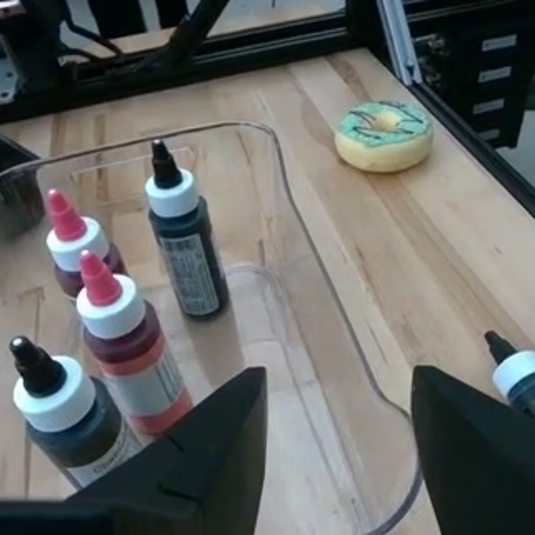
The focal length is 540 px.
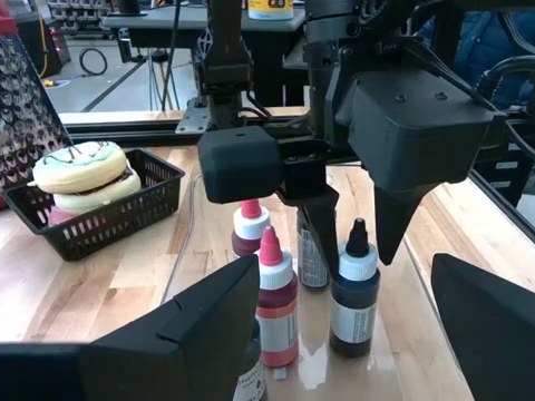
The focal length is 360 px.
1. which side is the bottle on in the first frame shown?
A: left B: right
A
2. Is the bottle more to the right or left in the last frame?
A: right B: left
A
